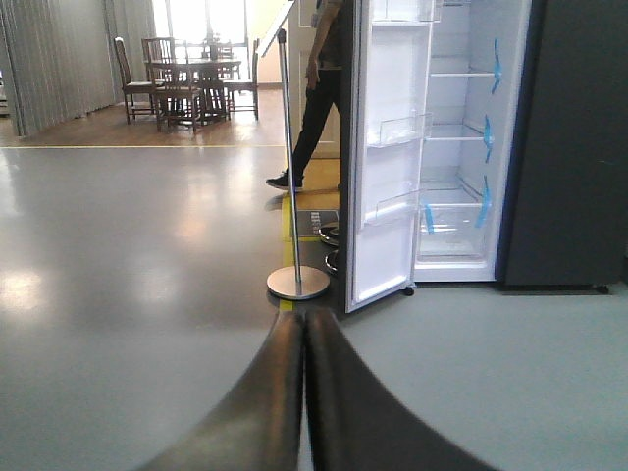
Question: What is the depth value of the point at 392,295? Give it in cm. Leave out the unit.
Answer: 199.3

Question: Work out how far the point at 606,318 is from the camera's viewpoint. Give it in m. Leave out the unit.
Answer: 1.780

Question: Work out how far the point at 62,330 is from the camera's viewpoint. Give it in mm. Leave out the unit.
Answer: 1807

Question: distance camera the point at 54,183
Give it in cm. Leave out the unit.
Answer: 369.8

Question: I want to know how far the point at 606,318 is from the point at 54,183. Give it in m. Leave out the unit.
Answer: 3.597

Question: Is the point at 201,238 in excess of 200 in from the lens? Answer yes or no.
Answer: no

